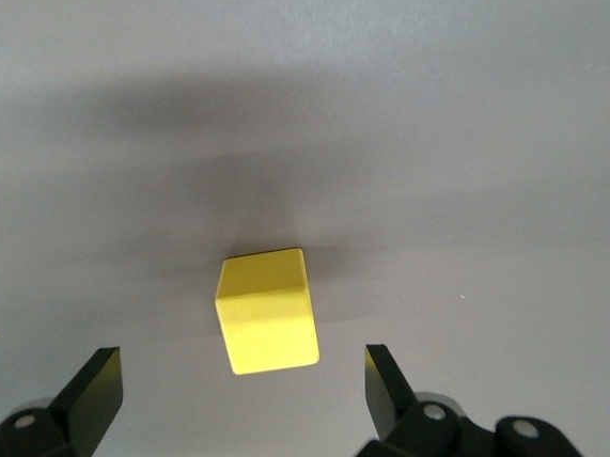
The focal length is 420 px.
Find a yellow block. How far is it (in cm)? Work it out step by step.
Position in the image: (266, 311)
Endpoints: (256, 254), (273, 369)
Size in pixels = sqrt((273 - 256)^2 + (369 - 254)^2) = 116 px
Real size ≈ 6.6 cm
Distance = focal length * real size / size in pixels = 420 * 6.6 / 116 = 23.9 cm
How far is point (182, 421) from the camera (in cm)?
30.6
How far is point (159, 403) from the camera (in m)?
0.300
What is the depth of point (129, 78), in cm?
22.5
